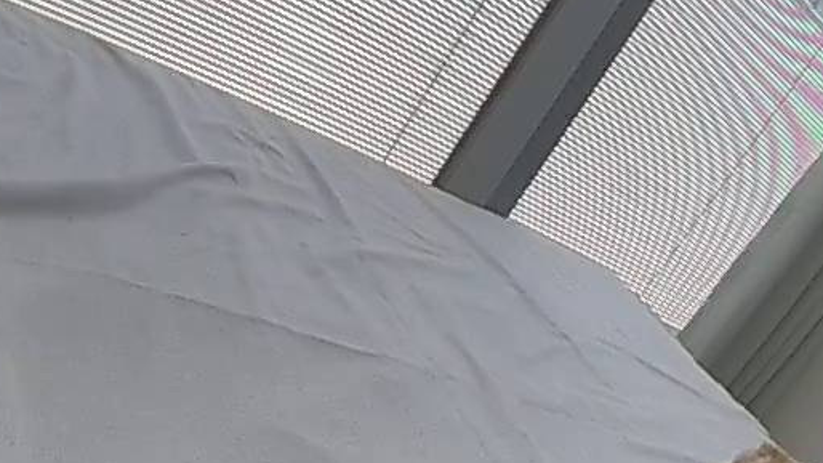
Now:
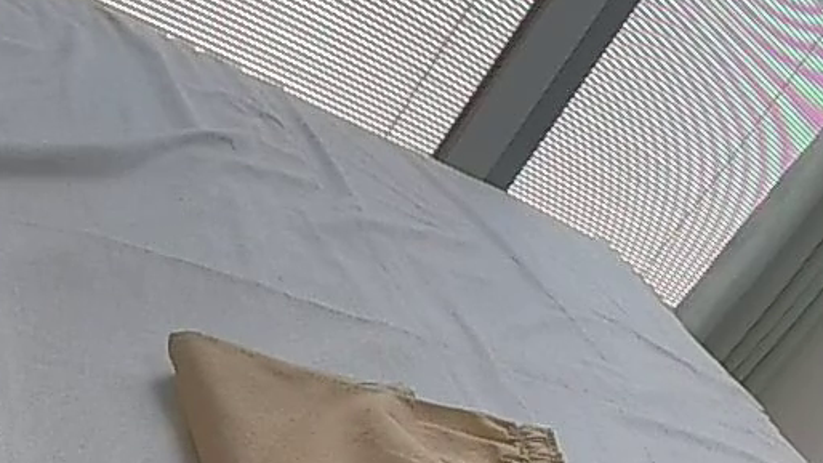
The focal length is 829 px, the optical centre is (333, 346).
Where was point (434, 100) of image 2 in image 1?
[434, 126]
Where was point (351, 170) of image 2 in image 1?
[352, 200]
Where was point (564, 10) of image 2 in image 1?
[561, 34]
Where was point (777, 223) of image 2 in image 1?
[777, 242]
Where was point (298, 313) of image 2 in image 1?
[302, 347]
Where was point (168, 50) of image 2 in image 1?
[167, 81]
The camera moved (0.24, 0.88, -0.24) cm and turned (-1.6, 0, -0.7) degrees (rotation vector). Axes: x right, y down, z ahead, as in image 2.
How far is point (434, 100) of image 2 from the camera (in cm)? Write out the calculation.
In image 1: (434, 126)
Lens distortion: small
Without the rotation = (434, 126) rotated by (1.6, 0, 0.7) degrees = (438, 102)
Shift in x = 438 - 434 = 4 px, too small to triangulate
Estimated depth ≈ 153.1 cm
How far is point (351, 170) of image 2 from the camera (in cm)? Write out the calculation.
In image 1: (352, 200)
Lens distortion: small
Without the rotation = (352, 200) rotated by (1.6, 0, 0.7) degrees = (354, 176)
Shift in y = 176 - 170 = 6 px, too small to triangulate
Estimated depth ≈ 105.8 cm
